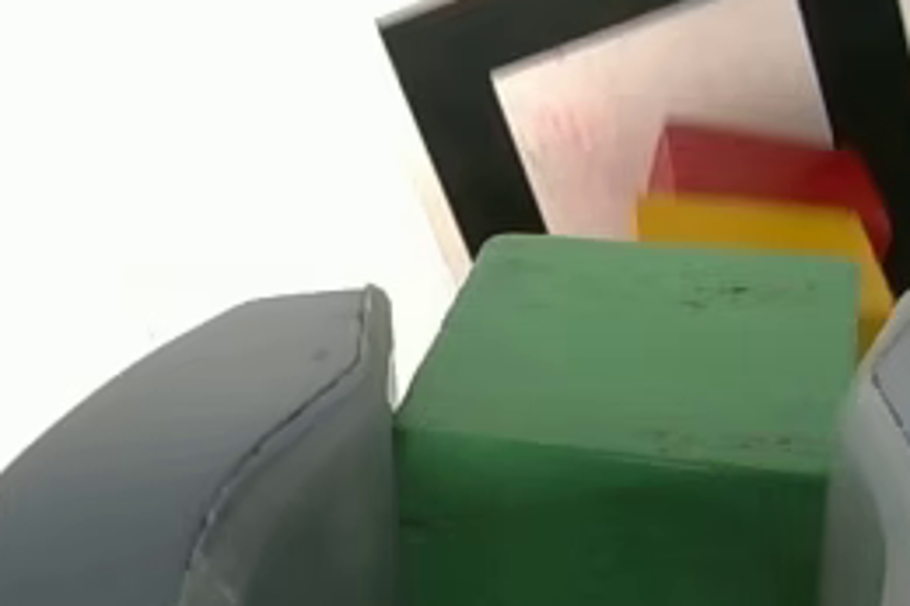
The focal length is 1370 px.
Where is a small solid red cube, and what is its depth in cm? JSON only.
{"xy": [705, 159], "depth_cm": 27.2}
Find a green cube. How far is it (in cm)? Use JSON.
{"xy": [684, 590], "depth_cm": 11.3}
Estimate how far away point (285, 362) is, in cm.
10.5
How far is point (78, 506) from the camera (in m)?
0.092
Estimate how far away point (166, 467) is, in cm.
9.5
